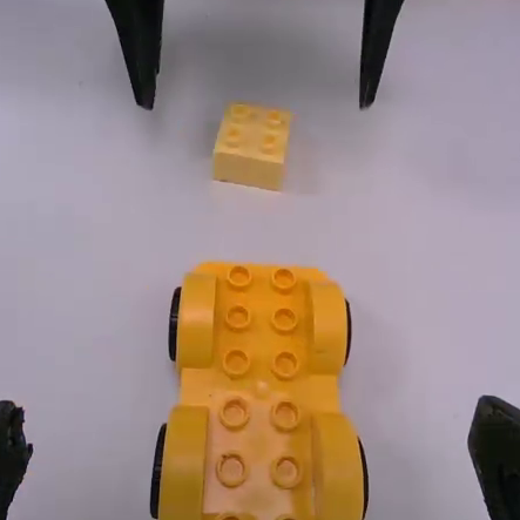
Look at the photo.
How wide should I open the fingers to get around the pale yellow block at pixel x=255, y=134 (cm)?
3.1 centimeters

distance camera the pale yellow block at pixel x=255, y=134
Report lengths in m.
0.213 meters

